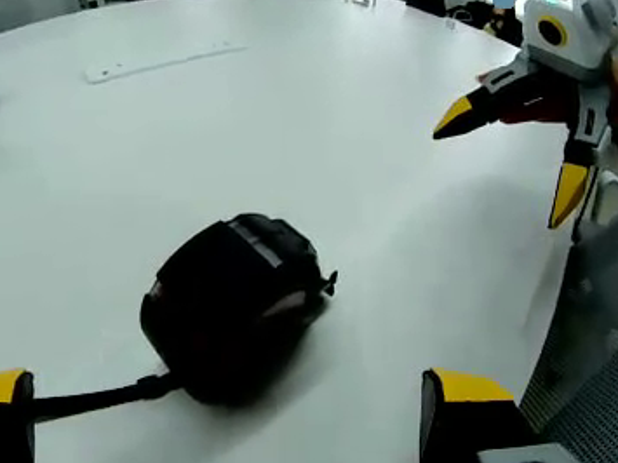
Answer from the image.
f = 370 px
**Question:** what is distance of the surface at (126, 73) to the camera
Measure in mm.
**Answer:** Approx. 454 mm.

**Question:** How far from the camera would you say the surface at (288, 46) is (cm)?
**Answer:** Approx. 64.3 cm.

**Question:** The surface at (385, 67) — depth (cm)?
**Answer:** Approx. 64.2 cm.

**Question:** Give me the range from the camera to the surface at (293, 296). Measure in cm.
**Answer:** Approx. 15.8 cm.

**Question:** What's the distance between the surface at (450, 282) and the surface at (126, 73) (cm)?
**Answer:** Approx. 49.4 cm.

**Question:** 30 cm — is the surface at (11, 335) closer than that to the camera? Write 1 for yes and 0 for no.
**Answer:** 1

